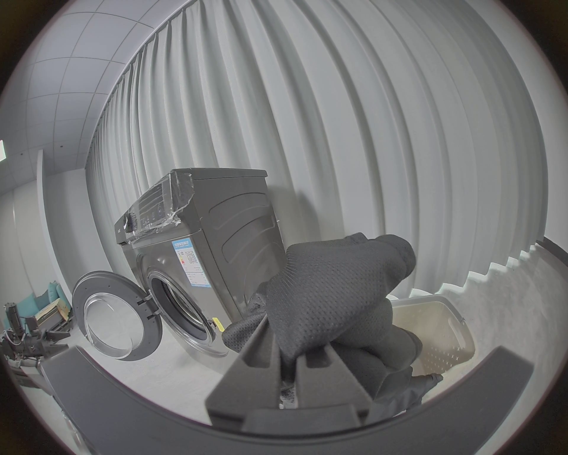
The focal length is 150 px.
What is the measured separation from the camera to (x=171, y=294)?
0.559 metres

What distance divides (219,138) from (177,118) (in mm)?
487

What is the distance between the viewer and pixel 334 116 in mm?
601

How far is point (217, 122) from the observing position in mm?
701

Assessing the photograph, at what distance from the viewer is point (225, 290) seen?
31.6 cm

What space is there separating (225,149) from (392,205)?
900 mm

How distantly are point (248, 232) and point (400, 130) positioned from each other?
0.749 metres

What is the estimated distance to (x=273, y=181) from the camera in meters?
0.742

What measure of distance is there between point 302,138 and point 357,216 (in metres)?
0.447

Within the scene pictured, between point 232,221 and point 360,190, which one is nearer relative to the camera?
point 232,221

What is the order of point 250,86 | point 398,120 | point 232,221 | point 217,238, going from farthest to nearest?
point 250,86 → point 398,120 → point 232,221 → point 217,238

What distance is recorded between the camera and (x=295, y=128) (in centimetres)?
63.0

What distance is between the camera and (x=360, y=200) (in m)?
0.671

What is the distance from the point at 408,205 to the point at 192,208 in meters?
0.807

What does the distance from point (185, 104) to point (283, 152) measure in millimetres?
746

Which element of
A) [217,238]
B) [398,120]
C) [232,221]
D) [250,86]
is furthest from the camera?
[250,86]

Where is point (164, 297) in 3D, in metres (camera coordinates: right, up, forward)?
(-0.521, -0.301, 0.519)

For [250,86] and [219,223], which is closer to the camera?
[219,223]

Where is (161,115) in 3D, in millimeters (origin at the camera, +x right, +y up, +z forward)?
(-947, 856, 815)

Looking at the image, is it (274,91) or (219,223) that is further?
(274,91)

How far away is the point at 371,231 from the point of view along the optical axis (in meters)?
0.675

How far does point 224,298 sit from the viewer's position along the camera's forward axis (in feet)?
1.010

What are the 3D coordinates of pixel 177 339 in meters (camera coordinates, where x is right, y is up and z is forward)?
(-0.552, -0.577, 0.579)
